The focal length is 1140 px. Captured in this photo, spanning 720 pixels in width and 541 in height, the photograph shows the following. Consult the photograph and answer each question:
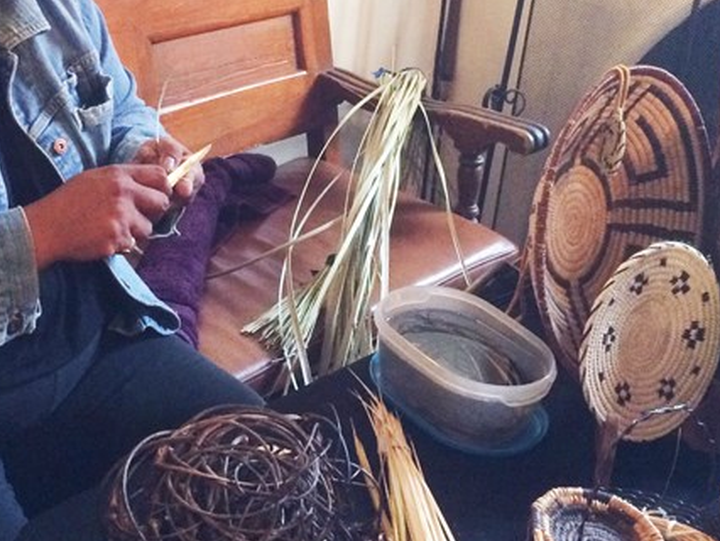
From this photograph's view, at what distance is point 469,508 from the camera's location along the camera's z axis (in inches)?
43.5

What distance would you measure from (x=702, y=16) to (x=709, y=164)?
47.8 inches

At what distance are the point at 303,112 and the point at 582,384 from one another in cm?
112

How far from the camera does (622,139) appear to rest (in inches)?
53.8

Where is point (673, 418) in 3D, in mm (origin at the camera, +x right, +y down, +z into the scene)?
(318, 149, 1192)

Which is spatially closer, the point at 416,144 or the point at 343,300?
the point at 343,300

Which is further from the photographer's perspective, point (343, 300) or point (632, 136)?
point (343, 300)

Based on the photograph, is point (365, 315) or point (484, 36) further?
point (484, 36)

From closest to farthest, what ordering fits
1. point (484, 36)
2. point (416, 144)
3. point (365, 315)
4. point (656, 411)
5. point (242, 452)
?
point (242, 452) < point (656, 411) < point (365, 315) < point (416, 144) < point (484, 36)

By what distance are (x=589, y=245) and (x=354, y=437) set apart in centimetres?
41

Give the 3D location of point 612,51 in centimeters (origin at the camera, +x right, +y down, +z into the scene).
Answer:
(53, -46, 241)

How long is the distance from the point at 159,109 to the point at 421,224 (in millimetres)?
493

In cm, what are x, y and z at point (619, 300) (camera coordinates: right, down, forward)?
(27, 3, 121)

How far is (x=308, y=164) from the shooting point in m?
2.20

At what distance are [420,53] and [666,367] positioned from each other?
65.5 inches

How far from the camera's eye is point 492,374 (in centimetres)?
125

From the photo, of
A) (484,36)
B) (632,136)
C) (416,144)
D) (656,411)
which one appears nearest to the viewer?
(656,411)

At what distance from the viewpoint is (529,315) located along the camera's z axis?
1.47m

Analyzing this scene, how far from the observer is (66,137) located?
139 cm

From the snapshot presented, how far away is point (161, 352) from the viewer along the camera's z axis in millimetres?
1433

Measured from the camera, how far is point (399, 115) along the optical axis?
187 cm

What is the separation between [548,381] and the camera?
118cm

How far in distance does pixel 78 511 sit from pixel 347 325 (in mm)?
675
